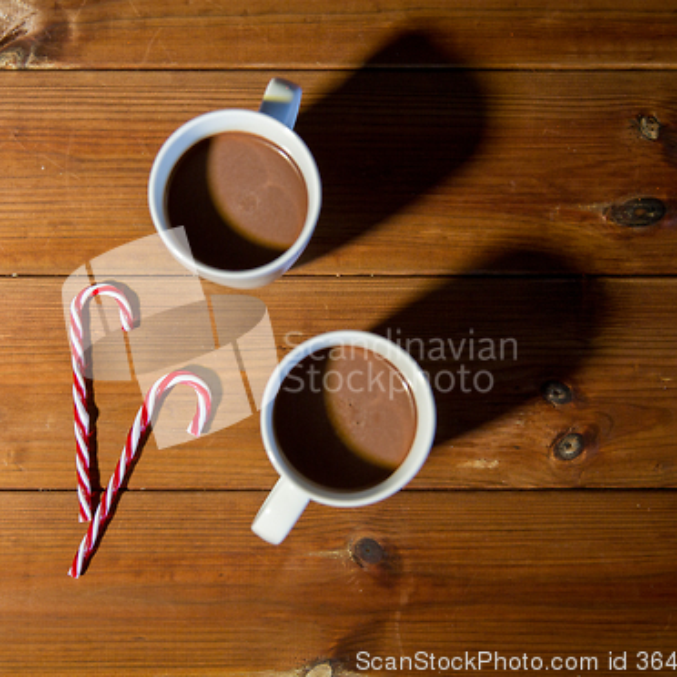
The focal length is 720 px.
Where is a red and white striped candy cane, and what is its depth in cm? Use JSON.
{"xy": [80, 384], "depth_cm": 39.7}
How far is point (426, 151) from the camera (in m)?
0.409
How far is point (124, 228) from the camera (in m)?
0.408
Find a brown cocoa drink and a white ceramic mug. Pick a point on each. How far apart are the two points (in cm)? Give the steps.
Brown cocoa drink: pixel (344, 417), depth ≈ 36.3 cm
White ceramic mug: pixel (310, 490), depth ≈ 34.6 cm
Gap across the image ≈ 3.8 cm
Depth gap = 36.3 - 34.6 = 1.7 cm
Distance = √(gap across the image² + depth gap²) = √(3.8² + 1.7²) = 4.2 cm
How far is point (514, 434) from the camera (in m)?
0.407
